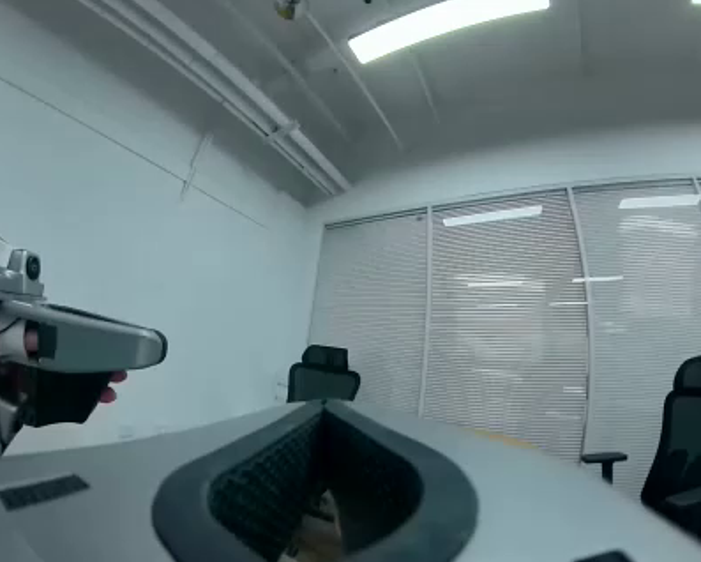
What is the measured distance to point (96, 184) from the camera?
118.4cm

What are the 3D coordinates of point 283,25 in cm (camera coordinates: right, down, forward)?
(-57.2, -230.8, 179.1)

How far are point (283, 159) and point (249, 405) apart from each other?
2442mm

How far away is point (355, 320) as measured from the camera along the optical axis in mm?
2277

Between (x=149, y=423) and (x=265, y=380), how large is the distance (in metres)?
1.02

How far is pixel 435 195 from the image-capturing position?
86.97 inches

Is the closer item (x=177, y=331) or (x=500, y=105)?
(x=177, y=331)

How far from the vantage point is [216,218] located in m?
1.94

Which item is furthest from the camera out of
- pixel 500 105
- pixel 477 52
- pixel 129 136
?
pixel 500 105

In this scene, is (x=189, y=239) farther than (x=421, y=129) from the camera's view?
No

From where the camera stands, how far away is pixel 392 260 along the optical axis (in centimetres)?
226.7

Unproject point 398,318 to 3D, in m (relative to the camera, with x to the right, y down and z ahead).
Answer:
(0.379, 0.302, 2.099)

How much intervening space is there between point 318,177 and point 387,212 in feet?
2.63

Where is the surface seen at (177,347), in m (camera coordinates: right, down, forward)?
(-1.190, 0.468, 1.612)

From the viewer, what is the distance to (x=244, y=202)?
7.180 feet

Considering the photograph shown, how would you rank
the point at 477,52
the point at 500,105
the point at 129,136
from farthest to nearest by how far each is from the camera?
the point at 500,105 → the point at 477,52 → the point at 129,136

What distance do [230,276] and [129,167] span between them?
110.0 cm

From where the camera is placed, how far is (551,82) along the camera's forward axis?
1844 mm

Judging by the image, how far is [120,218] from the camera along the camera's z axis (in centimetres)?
132.7

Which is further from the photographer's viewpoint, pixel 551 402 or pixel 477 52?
pixel 477 52

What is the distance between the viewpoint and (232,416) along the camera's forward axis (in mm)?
1926

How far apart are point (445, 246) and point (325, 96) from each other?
6.567 feet

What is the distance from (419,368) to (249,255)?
5.421ft
